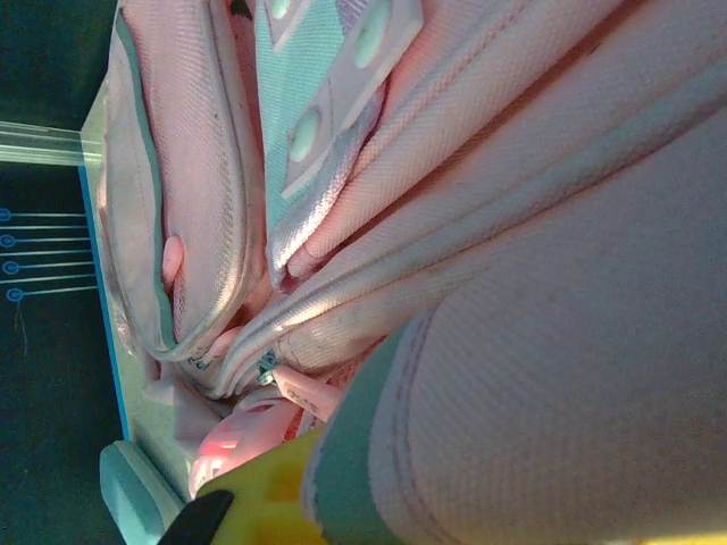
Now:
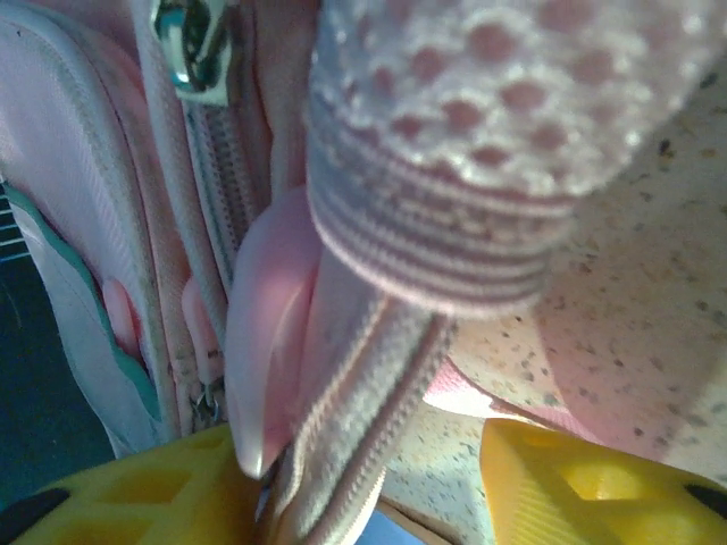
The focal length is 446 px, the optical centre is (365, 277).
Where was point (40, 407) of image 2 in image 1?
[20, 435]
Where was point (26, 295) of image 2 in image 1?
[36, 328]
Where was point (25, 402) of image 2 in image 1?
[8, 428]
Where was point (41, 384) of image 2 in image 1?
[27, 413]
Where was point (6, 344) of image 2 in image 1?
[6, 370]
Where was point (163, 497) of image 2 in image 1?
on the gripper
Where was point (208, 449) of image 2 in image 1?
on the gripper
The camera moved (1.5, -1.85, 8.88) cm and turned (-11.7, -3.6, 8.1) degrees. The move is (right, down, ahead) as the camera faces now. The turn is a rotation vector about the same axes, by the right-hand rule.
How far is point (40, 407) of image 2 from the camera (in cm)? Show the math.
Same point in image 1: (20, 435)
Lens distortion: small
Corrected for the turn = (20, 435) rotated by (11.7, 3.6, -8.1) degrees = (97, 374)
Shift in x = 97 − 40 = 57 px
Pixels from centre = 97 − 365 = -268 px
Depth = (focal length × move right − pixels from centre × move ahead) / shift = (446 × 1.5 − (-268) × 8.88) / 57 = (669 − (-2379.84)) / 57 = 3048.84 / 57 = 53.5 cm
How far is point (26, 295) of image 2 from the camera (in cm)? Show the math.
Same point in image 1: (36, 328)
Lens distortion: small
Corrected for the turn = (36, 328) rotated by (11.7, 3.6, -8.1) degrees = (84, 278)
Shift in x = 84 − 26 = 58 px
Pixels from centre = 84 − 365 = -281 px
Depth = (focal length × move right − pixels from centre × move ahead) / shift = (446 × 1.5 − (-281) × 8.88) / 58 = (669 − (-2495.28)) / 58 = 3164.28 / 58 = 54.6 cm
